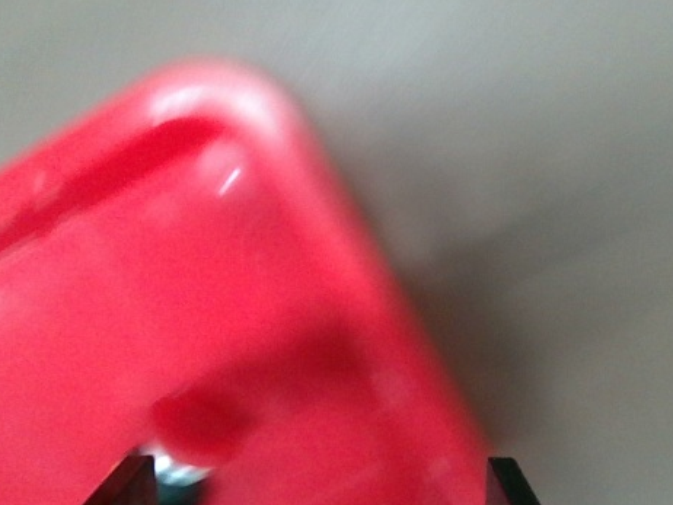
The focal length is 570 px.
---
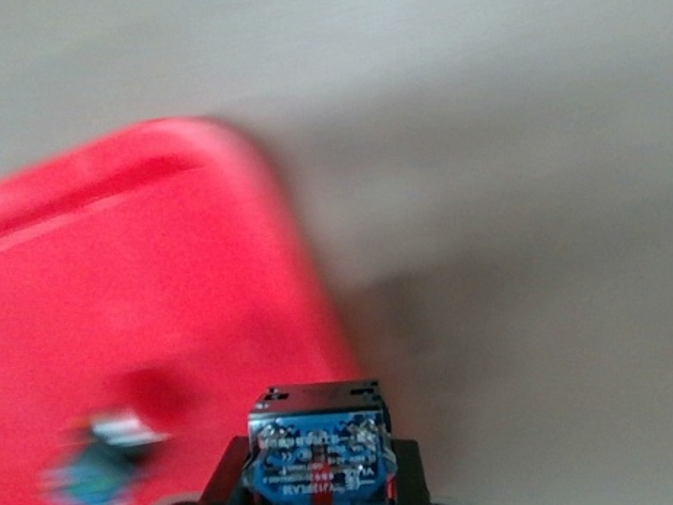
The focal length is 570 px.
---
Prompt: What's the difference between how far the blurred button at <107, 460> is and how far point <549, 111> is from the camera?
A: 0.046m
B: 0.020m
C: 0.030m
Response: A

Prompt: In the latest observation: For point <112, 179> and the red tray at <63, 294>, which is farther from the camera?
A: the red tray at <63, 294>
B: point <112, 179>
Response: A

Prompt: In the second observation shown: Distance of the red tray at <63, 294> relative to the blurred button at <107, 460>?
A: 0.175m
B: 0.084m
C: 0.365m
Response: B

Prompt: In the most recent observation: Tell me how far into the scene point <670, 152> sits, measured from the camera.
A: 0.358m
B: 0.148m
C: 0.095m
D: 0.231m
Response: D

